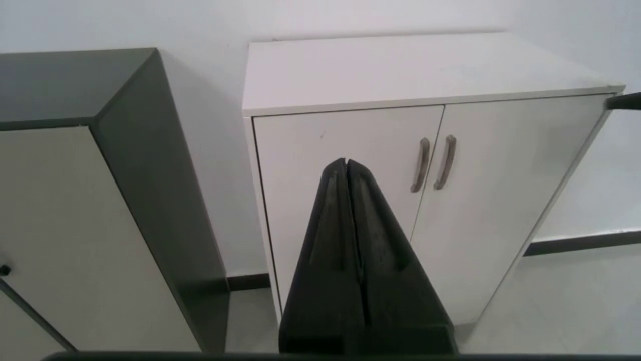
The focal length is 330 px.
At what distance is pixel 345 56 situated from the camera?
509 millimetres

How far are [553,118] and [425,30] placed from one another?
0.285 m

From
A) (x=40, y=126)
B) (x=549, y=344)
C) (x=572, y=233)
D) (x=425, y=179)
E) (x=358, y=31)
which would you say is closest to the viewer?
(x=40, y=126)

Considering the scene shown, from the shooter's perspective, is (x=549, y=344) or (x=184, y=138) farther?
(x=549, y=344)

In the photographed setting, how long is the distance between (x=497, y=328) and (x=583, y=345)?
0.219m

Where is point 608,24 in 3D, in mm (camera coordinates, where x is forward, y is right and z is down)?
(655, 579, -315)

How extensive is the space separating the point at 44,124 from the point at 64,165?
53mm

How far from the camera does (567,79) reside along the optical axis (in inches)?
17.19

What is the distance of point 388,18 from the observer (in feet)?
1.926

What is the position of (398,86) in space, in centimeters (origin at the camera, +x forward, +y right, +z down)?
(41.5, 10.2, -12.2)

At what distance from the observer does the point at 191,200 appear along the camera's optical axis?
698mm

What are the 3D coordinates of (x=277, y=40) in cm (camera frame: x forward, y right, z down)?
(58.4, -6.7, -25.2)

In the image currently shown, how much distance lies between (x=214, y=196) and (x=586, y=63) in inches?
34.13

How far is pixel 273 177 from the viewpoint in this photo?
437 millimetres

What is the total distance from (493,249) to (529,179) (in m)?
0.162

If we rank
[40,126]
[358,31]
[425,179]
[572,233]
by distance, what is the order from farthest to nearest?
[572,233] > [358,31] > [425,179] > [40,126]

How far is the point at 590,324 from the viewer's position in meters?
0.928

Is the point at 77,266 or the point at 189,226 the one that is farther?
the point at 189,226

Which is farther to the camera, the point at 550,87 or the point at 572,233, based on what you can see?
the point at 572,233

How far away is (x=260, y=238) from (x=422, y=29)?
0.615m

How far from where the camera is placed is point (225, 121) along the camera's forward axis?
67.1 centimetres

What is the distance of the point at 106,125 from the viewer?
38.5 cm

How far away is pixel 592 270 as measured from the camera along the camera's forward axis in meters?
1.050
